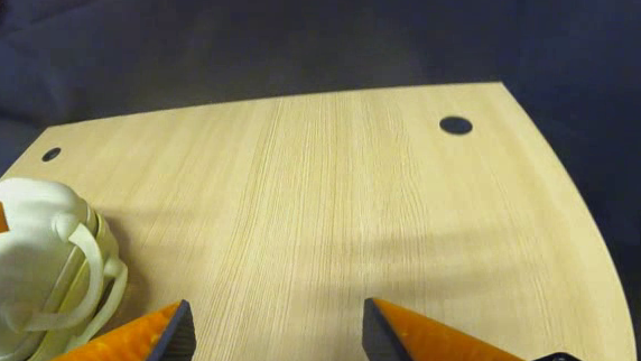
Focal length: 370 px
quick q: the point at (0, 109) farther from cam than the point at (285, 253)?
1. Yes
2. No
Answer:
1.
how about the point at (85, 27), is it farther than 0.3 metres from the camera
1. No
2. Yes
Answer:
2.
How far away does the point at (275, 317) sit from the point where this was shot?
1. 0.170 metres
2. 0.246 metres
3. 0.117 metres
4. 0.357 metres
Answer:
4.
